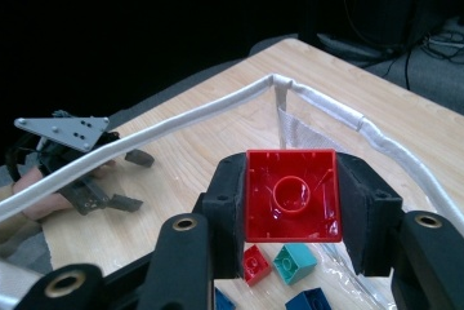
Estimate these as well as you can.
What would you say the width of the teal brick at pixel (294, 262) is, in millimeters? ~43 mm
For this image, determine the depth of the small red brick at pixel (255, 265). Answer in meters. ~0.308 m
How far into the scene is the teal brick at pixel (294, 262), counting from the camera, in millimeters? ~303 mm
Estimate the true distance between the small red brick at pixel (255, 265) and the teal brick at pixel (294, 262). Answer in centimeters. ~4.3 cm
